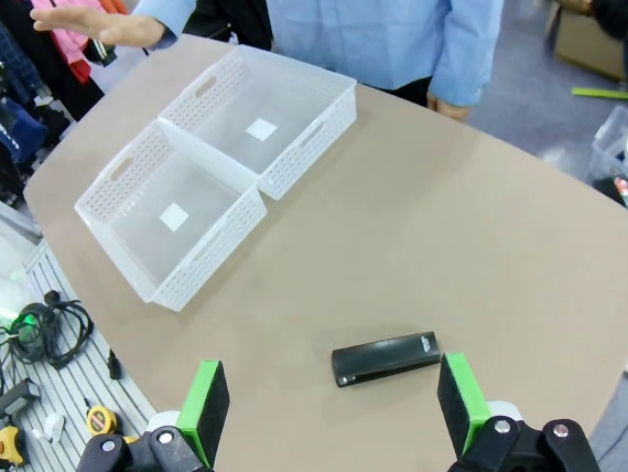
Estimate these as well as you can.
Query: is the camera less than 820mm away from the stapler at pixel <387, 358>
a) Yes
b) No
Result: a) Yes
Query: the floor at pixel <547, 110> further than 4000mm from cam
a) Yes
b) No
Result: b) No
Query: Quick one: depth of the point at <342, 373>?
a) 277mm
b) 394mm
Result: b) 394mm
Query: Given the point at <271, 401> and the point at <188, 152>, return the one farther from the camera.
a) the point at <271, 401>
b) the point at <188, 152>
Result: b) the point at <188, 152>
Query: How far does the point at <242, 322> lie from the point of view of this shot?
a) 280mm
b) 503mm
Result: b) 503mm
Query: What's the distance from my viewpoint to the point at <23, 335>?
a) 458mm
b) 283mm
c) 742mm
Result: c) 742mm
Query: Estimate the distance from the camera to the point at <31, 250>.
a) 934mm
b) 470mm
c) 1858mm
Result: c) 1858mm
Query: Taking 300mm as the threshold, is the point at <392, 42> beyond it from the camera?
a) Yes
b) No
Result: a) Yes
